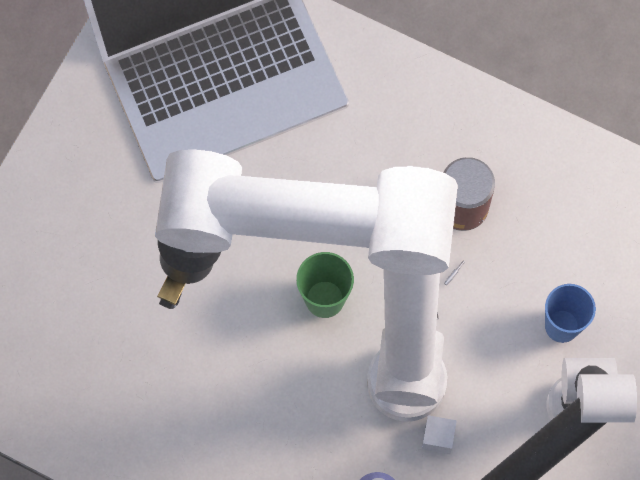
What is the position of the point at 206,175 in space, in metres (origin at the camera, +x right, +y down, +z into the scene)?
(-0.122, -0.069, 2.110)

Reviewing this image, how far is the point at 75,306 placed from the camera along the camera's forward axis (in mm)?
2748

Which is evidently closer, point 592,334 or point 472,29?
point 592,334

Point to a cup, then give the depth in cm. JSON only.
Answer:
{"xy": [325, 283], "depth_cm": 275.4}

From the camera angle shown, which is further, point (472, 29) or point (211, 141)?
point (472, 29)

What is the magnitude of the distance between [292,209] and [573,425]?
21.70 inches

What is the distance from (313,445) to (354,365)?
0.126 metres

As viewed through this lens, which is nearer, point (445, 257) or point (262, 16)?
point (445, 257)

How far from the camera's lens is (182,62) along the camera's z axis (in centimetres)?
284.4

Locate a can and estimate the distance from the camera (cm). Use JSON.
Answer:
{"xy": [471, 191], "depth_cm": 268.3}

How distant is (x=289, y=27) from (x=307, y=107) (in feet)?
0.418

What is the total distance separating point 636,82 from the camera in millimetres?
3863

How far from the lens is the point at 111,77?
9.312 feet

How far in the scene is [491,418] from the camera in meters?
2.700

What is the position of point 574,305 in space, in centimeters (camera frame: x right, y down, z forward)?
(35.2, 9.1, 271.3)

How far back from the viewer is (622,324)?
107.90 inches

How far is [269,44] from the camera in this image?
9.360ft

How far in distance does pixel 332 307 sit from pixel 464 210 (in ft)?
0.743

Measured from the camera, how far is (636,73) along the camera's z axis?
12.693ft
